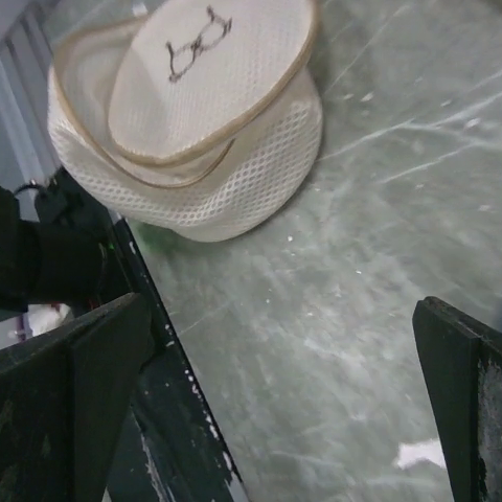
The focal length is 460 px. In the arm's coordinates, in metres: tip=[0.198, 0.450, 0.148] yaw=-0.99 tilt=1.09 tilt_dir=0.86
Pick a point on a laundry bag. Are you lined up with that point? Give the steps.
Laundry bag: at (186, 114)
Going straight down, the gripper lands at: (396, 310)
Error right in the picture ≈ -0.108 m
Error up in the picture ≈ 0.119 m
Picture right, in the arm's axes = (cos(yaw), sin(yaw)) = (cos(-0.99), sin(-0.99)) = (0.549, -0.836)
Picture up, in the arm's axes = (-sin(yaw), cos(yaw)) = (0.836, 0.549)
Move = error right × picture right + error up × picture up = -0.108 × (0.549, -0.836) + 0.119 × (0.836, 0.549) = (0.040, 0.156) m
New position = tip + move = (0.198, 0.450) + (0.040, 0.156) = (0.238, 0.606) m
Distance to move = √(0.040² + 0.156²) = 0.161 m
Lined up (within 0.02 m)? 0.161 ≥ 0.02, so no
